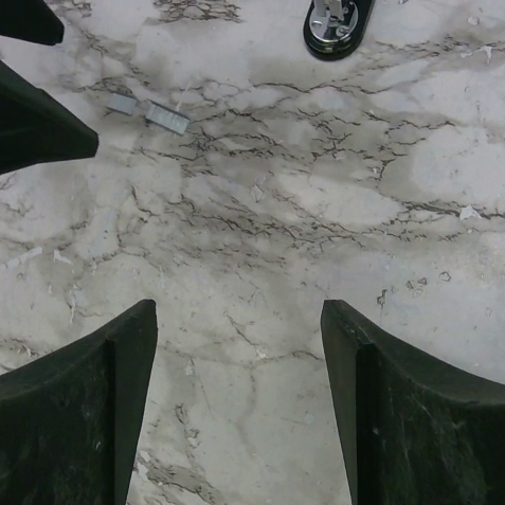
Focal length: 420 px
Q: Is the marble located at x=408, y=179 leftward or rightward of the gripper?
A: Right
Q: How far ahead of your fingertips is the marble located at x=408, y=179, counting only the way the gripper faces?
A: 10.3 cm
